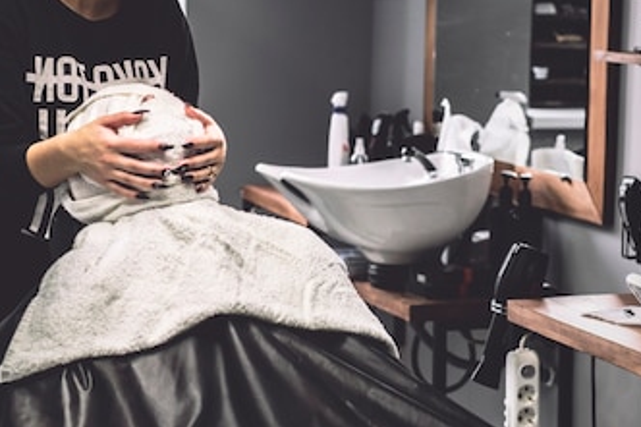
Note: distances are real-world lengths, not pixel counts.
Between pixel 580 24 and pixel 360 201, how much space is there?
62 centimetres

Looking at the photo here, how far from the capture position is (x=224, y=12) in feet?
14.0

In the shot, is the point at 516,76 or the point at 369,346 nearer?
the point at 369,346

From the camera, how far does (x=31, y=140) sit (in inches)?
92.6

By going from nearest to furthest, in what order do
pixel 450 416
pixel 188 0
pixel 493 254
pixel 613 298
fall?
pixel 450 416 → pixel 613 298 → pixel 493 254 → pixel 188 0

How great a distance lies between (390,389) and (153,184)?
0.47 meters

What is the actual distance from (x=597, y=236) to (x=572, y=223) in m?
0.10

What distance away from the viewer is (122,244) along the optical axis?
7.15 ft

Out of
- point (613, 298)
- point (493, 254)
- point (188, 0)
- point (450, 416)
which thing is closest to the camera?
point (450, 416)

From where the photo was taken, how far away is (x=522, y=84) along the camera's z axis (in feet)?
11.4

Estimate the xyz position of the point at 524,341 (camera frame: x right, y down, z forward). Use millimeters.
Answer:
(381, 238, 2825)

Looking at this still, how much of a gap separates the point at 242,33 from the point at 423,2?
0.57 metres

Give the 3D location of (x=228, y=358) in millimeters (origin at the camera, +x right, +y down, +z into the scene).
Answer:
(-128, 201, 2083)

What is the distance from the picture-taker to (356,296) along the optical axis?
2249mm

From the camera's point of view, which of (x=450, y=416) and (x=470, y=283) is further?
(x=470, y=283)

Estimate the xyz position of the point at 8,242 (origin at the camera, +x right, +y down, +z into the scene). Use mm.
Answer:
(-523, 49, 2492)

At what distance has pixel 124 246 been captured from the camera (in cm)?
218

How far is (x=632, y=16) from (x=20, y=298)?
139 cm

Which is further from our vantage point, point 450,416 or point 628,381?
point 628,381

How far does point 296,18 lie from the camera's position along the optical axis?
4.32 m

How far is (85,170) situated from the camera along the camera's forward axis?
87.6 inches

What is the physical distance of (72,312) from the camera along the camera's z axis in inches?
83.4

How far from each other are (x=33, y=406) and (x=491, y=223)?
1.55 meters
